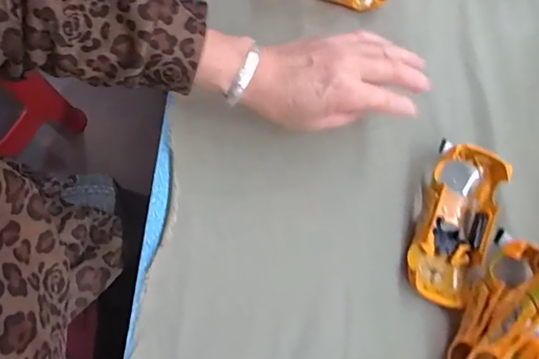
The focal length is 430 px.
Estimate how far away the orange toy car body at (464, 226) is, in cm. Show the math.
Edge pixels: (476, 145), (431, 303)
Physical size ~ 13.6 cm
Size in the image = sqrt((476 - 431)**2 + (303 - 145)**2) = 164 px
Distance from the camera = focal length * physical size / size in the image = 430 * 13.6 / 164 = 35.7 cm
